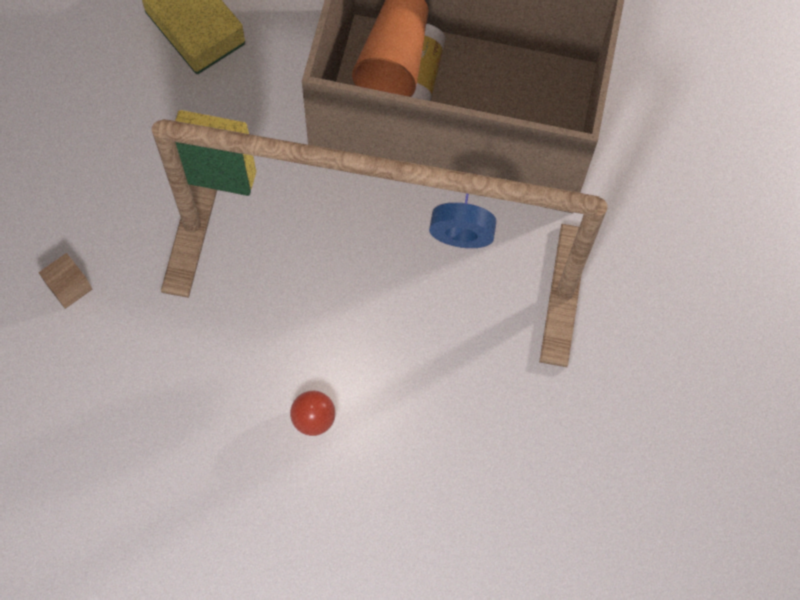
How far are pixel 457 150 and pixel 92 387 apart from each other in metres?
0.454

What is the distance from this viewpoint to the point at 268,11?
1528 mm

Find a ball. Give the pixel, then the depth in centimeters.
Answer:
(312, 413), 130.8 centimeters

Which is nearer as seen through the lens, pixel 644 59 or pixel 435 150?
pixel 435 150

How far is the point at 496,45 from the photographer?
1.514 meters

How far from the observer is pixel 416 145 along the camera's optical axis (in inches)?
54.13

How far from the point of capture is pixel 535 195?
118.7 centimetres

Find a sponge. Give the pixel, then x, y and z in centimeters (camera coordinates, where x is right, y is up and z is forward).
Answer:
[216, 161], at (-17.6, 13.3, 125.5)

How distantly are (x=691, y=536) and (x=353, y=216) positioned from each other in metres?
0.493

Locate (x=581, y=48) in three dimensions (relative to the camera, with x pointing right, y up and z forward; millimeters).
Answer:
(207, 287, 1487)

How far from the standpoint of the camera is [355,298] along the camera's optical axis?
4.600ft

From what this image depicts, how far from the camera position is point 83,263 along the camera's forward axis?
4.629ft

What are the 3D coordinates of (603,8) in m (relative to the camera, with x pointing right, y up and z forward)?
(0.219, 0.314, 1.408)

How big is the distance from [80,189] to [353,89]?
0.349 meters

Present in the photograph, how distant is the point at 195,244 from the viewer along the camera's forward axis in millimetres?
1408

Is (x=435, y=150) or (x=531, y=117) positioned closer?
(x=435, y=150)

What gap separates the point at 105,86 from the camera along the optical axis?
148.9 centimetres

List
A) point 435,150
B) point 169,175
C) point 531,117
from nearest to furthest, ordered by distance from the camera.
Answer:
point 169,175
point 435,150
point 531,117

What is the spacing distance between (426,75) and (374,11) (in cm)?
12.2
